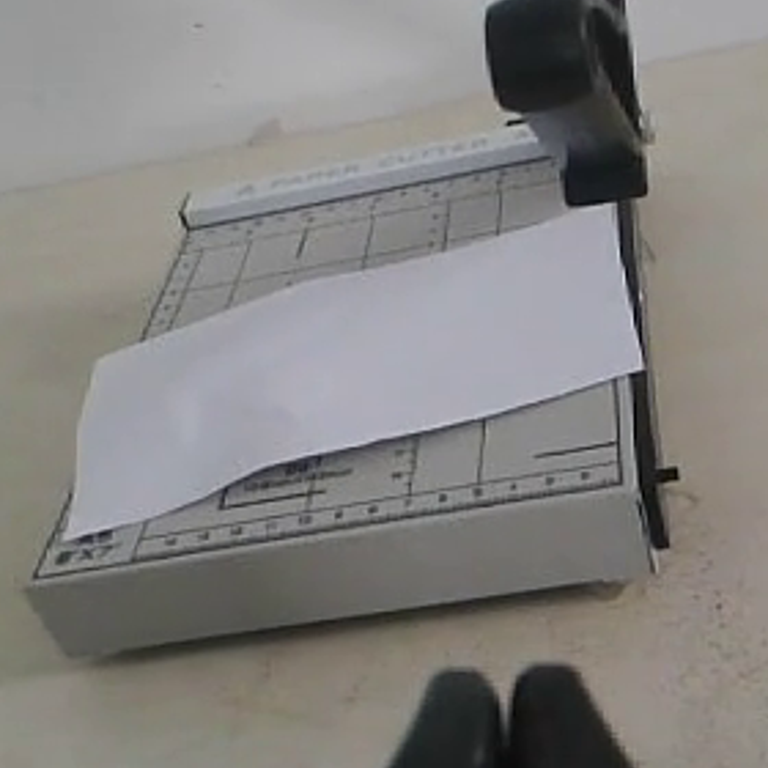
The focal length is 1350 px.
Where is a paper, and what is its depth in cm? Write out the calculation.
Location: (495, 325)
Edge pixels: (77, 445), (623, 281)
Span in pixels = √((623 - 77)² + (445 - 281)²) = 570 px
Physical span ≈ 18.3 cm
Distance from the camera = focal length · physical span / span in pixels = 1350 · 18.3 / 570 = 43.3 cm
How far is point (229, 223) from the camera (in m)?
0.547
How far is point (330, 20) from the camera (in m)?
0.662
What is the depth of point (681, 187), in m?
0.556
